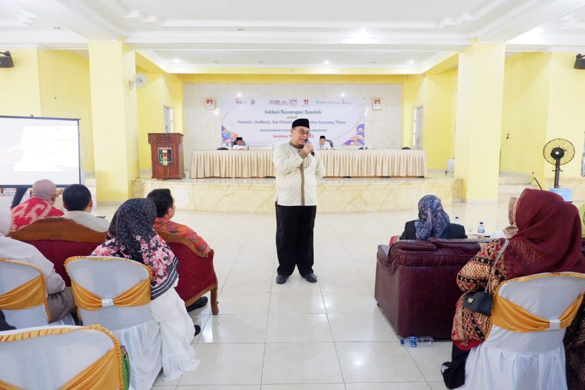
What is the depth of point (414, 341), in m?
2.400
